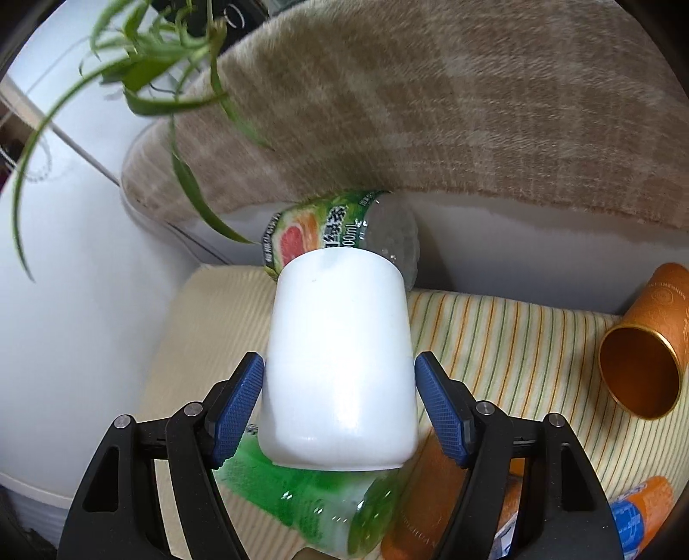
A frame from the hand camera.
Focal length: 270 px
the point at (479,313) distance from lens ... 0.152m
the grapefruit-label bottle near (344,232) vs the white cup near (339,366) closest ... the white cup
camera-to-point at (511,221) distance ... 0.127m
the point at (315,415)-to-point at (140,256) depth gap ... 0.262m
